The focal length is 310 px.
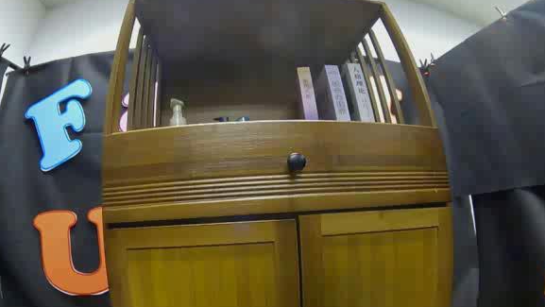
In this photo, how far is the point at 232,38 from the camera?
0.715 meters

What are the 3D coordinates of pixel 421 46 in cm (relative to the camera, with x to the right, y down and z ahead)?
(74.7, -66.2, 132.4)

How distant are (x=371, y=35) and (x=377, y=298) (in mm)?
676

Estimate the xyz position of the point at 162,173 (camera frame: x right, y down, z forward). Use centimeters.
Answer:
(-14.7, 2.6, 39.0)

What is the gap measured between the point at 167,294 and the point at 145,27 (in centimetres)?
64.5

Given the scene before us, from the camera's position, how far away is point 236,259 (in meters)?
0.366

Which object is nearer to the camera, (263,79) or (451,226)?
(451,226)

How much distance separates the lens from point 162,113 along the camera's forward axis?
78.3 centimetres

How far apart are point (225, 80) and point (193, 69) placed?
99 millimetres

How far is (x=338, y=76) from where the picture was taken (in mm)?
718

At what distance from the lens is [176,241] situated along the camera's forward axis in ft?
1.181

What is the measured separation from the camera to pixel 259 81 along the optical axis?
86.0 cm

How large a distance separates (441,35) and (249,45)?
4.132ft

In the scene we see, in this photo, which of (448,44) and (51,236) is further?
(448,44)

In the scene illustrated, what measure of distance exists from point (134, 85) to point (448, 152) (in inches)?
46.03

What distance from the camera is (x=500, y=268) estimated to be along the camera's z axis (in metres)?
0.767

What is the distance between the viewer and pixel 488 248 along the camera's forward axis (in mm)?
848

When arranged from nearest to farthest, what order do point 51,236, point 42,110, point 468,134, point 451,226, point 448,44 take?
point 451,226 < point 51,236 < point 42,110 < point 468,134 < point 448,44

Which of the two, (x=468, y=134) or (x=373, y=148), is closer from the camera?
(x=373, y=148)

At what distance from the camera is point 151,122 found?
65.5cm

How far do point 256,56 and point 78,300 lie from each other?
37.12 inches

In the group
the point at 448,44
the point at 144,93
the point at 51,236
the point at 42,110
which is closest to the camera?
the point at 144,93

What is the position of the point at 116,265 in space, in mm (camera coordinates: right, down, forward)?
(-209, 161, 338)
